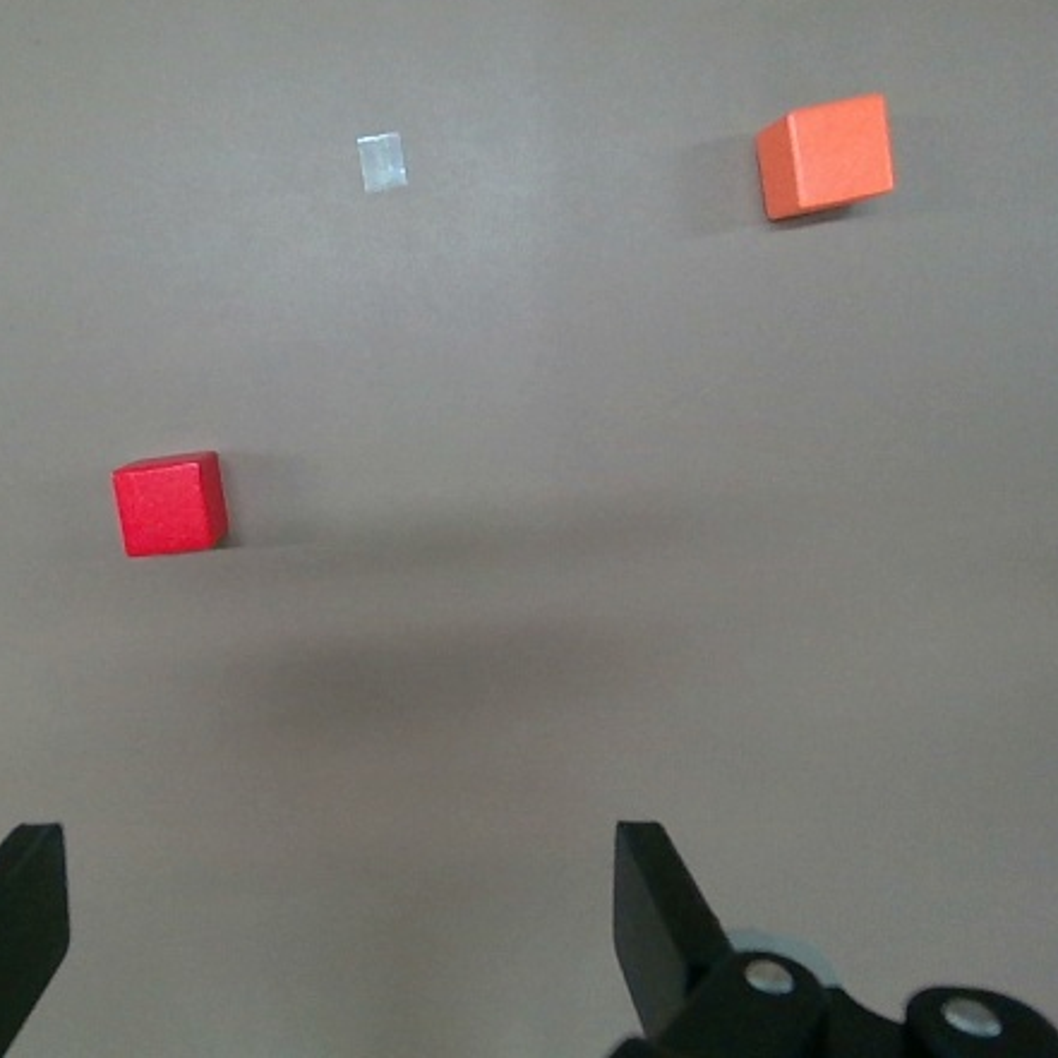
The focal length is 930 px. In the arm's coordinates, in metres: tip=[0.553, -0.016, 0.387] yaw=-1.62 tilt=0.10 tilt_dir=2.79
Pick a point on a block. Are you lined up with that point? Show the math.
Block: at (821, 157)
Going straight down, the gripper lands at: (403, 475)
Offset right in the image: about 0.218 m
Offset up in the image: about 0.169 m
Image right, in the arm's axes = (cos(yaw), sin(yaw)) = (cos(-1.62), sin(-1.62)) = (-0.049, -0.999)
Image up, in the arm's axes = (-sin(yaw), cos(yaw)) = (0.999, -0.049)
Move = offset right * image right + offset up * image up = 0.218 * (-0.049, -0.999) + 0.169 * (0.999, -0.049) = (0.158, -0.226) m
Target = tip + move = (0.553, -0.016) + (0.158, -0.226) = (0.711, -0.242) m
Length of the move = sqrt(0.158^2 + (-0.226)^2) = 0.276 m
Lined up (within 0.02 m)? 0.276 >= 0.02, so no
